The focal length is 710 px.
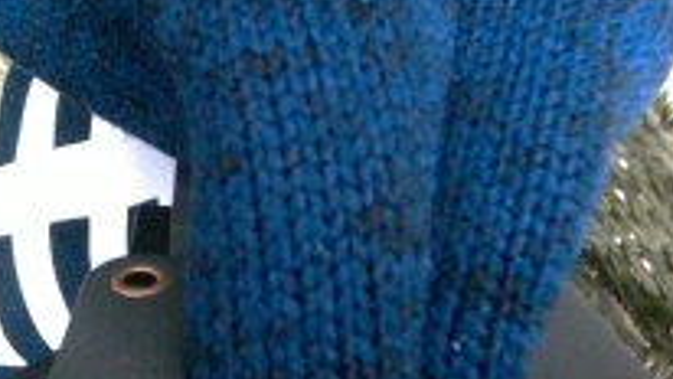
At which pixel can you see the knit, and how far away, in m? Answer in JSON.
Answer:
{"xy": [380, 158], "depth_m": 0.062}

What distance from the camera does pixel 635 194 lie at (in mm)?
219

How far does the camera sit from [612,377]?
7.0cm

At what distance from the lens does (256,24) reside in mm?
62

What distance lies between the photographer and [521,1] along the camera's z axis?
68 mm

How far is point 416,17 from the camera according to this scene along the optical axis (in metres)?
0.064

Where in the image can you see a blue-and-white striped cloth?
(37,204)

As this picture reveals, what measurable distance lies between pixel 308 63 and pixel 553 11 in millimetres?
24

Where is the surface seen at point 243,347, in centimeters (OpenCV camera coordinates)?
(-0.8, 1.3, 6.1)

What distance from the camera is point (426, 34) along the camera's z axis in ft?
0.213

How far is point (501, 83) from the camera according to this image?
0.222 ft

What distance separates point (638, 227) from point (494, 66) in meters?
0.180

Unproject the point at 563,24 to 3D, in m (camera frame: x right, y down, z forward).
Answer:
(0.021, -0.015, 0.068)

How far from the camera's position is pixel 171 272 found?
81 millimetres

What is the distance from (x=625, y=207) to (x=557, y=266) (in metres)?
0.176
